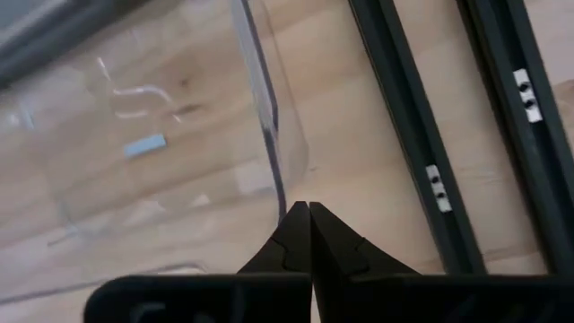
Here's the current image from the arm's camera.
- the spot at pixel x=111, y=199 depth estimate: 9.9 in
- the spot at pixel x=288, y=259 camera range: 2.5 in
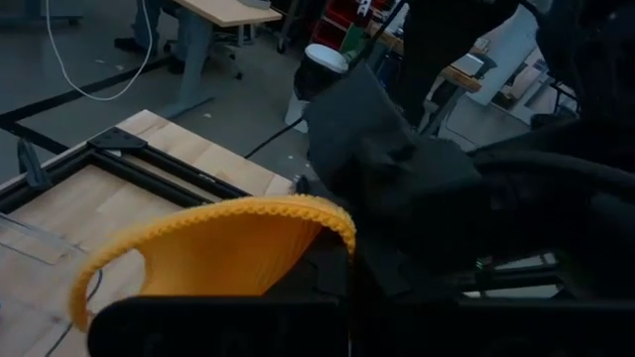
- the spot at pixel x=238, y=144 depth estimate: 84.4 in
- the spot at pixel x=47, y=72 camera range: 76.6 in
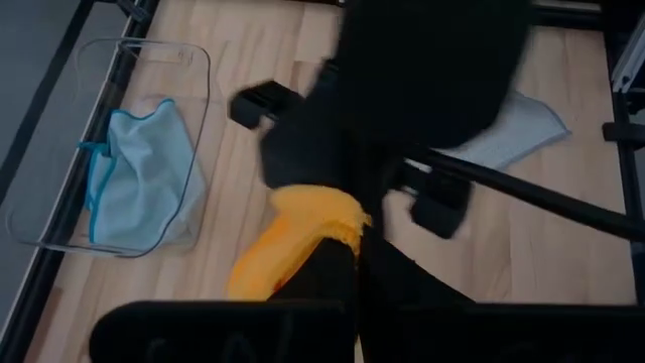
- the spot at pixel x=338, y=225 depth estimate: 4.0 in
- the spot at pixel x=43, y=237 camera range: 16.3 in
